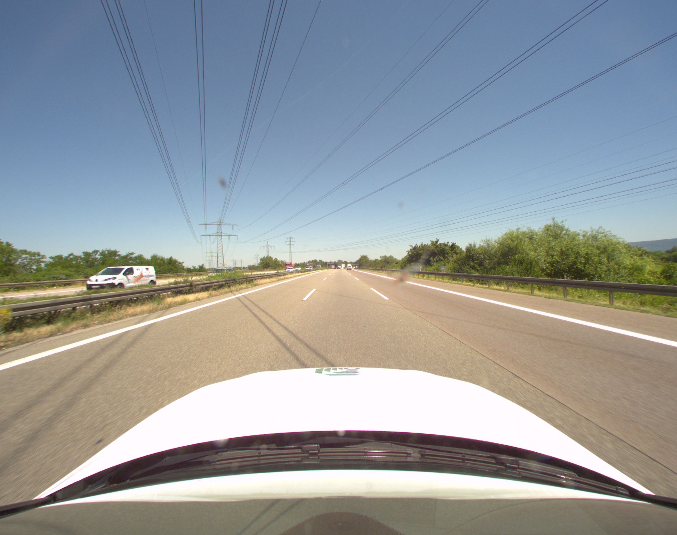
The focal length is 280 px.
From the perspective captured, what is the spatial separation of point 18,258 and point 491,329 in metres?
85.3

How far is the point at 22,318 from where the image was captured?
7095 mm

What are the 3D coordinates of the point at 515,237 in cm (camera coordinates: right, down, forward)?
(1437, -240, 2270)

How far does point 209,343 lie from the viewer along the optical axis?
559 centimetres

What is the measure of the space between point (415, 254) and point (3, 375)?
4796 cm

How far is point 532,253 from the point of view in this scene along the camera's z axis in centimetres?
2144

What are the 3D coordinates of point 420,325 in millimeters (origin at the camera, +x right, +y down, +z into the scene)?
(2053, 1445, 7031)

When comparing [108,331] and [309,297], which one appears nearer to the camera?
[108,331]

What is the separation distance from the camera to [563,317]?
7.72 metres

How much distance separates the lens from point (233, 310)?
987cm

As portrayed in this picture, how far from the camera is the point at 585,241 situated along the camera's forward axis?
71.4 ft

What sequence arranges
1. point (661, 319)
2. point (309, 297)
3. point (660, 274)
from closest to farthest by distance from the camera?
point (661, 319)
point (309, 297)
point (660, 274)

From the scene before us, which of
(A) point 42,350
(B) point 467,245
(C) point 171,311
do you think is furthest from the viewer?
(B) point 467,245

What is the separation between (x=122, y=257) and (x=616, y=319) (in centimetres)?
4943

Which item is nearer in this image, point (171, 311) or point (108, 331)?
point (108, 331)

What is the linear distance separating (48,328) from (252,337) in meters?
5.52

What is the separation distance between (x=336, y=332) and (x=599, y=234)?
27233mm

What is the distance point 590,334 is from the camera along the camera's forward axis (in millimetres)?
5908

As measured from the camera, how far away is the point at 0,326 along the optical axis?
20.6ft

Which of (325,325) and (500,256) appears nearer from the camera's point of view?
(325,325)

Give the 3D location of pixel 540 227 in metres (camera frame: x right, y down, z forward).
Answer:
(18.91, -3.67, 26.19)

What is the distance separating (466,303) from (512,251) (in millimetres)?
16263

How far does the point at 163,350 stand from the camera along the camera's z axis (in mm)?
5100
